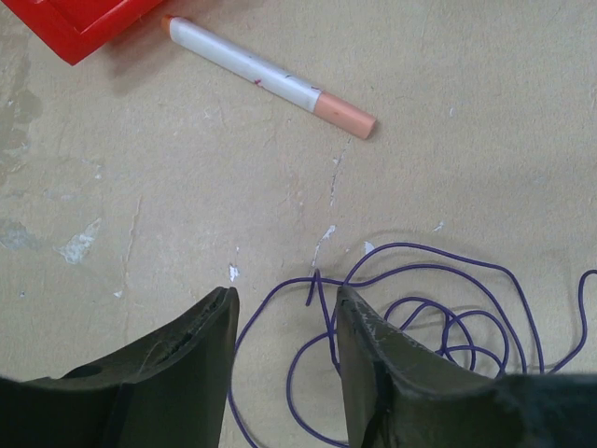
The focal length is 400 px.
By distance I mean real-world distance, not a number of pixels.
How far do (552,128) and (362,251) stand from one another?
0.375 feet

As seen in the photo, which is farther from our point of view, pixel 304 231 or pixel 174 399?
pixel 304 231

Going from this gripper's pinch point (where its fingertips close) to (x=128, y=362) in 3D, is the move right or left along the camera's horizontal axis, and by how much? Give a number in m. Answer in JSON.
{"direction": "left", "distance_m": 0.028}

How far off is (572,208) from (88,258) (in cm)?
25.4

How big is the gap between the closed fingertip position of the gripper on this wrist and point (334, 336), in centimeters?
7.0

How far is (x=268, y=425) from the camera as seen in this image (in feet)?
0.679

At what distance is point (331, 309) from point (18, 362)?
17.5 centimetres

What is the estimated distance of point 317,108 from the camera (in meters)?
0.202

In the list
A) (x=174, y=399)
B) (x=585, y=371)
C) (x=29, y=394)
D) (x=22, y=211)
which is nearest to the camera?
(x=29, y=394)

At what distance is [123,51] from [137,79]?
1.8cm

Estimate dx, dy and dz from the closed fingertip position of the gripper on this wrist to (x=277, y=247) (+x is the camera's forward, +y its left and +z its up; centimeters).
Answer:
(6.1, 0.6, 1.4)

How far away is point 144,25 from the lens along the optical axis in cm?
22.0

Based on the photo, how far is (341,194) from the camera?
20.7cm

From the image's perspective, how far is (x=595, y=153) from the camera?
0.644ft

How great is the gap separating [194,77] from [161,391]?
184mm

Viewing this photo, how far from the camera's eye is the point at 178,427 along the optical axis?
0.082 meters

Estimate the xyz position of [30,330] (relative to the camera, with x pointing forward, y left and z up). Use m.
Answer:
(0.220, 0.147, -0.059)

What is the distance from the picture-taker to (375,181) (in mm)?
206

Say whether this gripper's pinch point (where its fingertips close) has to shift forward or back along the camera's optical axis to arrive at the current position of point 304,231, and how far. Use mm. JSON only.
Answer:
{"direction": "forward", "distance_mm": 60}

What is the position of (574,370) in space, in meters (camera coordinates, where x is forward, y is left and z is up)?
(0.194, -0.137, -0.073)

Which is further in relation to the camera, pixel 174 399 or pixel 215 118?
pixel 215 118

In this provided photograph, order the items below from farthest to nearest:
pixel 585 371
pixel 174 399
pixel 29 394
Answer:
1. pixel 585 371
2. pixel 174 399
3. pixel 29 394

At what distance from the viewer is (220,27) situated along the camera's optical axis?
216mm

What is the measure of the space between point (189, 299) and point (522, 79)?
0.206 metres

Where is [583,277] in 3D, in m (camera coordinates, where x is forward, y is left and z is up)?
(0.188, -0.137, -0.026)

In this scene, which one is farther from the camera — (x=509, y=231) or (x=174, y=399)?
(x=509, y=231)

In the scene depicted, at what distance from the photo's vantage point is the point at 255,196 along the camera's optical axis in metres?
0.211
